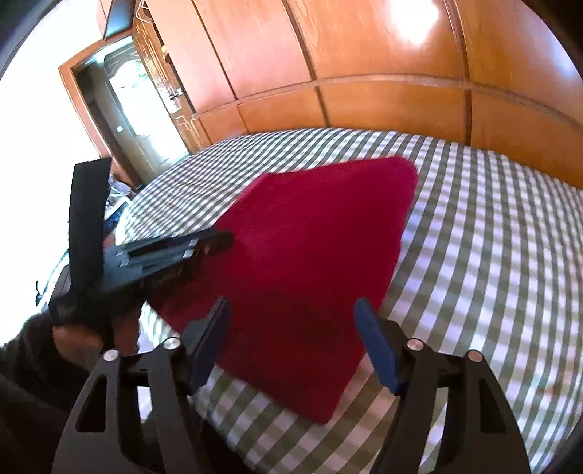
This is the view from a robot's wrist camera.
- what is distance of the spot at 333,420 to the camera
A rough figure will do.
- ~132 mm
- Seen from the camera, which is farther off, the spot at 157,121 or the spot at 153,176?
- The spot at 153,176
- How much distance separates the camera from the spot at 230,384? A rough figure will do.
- ~180 mm
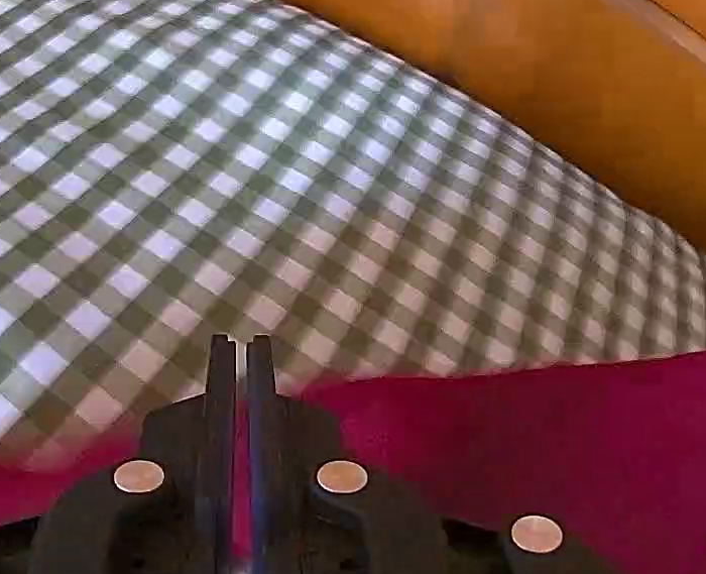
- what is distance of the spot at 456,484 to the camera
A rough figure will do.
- ~239 mm
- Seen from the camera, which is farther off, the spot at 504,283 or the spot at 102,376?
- The spot at 504,283
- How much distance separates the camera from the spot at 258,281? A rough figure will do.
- ~265 mm
